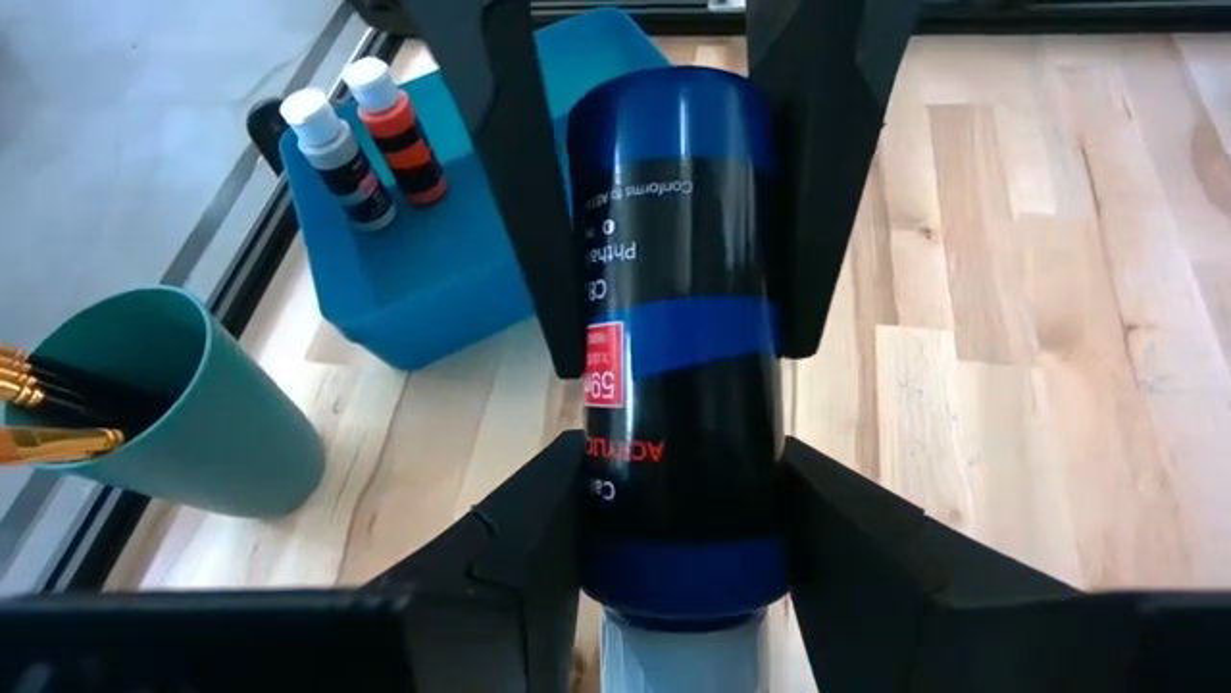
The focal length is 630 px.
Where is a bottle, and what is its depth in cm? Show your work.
Location: (331, 151)
Edge pixels: (293, 92), (386, 227)
Size in the image = sqrt((386 - 293)**2 + (227 - 92)**2) = 164 px
True size ~ 10.2 cm
Distance = focal length * true size / size in the image = 630 * 10.2 / 164 = 39.2 cm
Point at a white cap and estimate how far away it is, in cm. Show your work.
Location: (366, 76)
Edge pixels: (359, 60), (383, 108)
Size in the image = sqrt((383 - 359)**2 + (108 - 60)**2) = 54 px
True size ~ 3.2 cm
Distance = focal length * true size / size in the image = 630 * 3.2 / 54 = 37.3 cm
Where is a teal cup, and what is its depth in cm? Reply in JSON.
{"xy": [227, 455], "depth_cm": 27.8}
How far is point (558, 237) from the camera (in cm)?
8.7
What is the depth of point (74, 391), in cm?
26.7
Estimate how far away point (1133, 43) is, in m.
0.46
